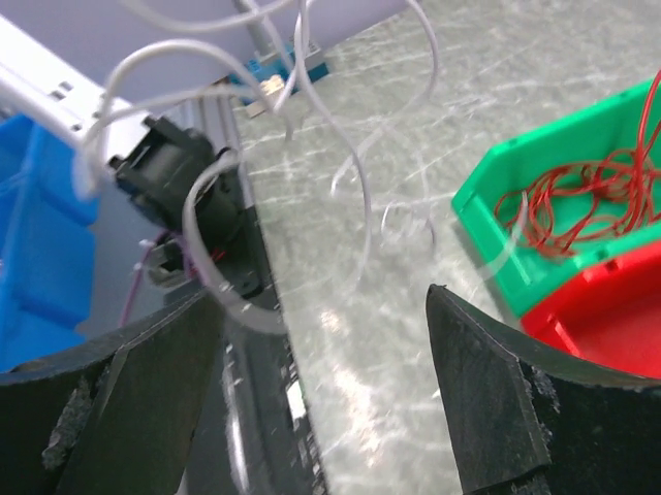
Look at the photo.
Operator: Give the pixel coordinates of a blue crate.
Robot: (41,237)
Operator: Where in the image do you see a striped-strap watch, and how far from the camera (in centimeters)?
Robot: I can't see the striped-strap watch here.
